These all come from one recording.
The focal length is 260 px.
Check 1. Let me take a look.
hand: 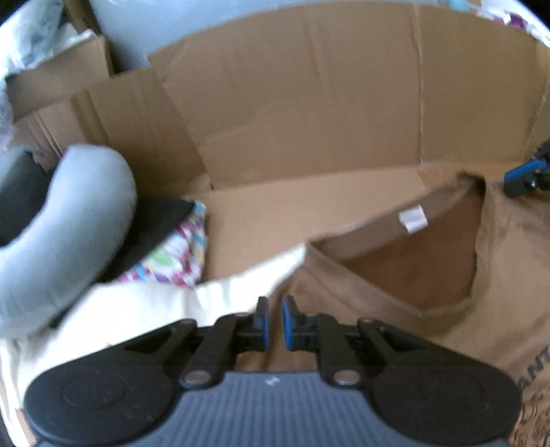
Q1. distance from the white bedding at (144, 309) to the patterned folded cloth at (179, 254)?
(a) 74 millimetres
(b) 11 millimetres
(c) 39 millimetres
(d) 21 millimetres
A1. a

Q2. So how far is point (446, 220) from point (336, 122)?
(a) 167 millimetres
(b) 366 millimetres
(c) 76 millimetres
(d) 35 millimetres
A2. a

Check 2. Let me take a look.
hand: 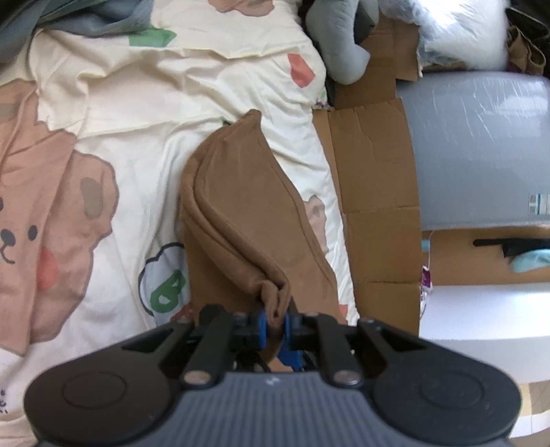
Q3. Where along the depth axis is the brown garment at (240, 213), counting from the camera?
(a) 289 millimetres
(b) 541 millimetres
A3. a

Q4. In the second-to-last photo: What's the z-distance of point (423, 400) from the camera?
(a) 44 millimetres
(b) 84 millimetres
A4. a

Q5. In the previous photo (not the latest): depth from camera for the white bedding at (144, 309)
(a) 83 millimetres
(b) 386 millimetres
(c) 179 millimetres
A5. c

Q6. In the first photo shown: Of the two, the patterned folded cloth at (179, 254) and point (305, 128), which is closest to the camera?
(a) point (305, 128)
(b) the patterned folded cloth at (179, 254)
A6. b

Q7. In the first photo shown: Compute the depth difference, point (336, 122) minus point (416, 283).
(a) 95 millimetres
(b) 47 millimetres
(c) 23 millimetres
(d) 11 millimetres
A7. a

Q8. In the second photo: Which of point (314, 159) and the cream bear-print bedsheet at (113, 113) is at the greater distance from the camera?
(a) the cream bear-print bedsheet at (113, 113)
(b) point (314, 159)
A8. b

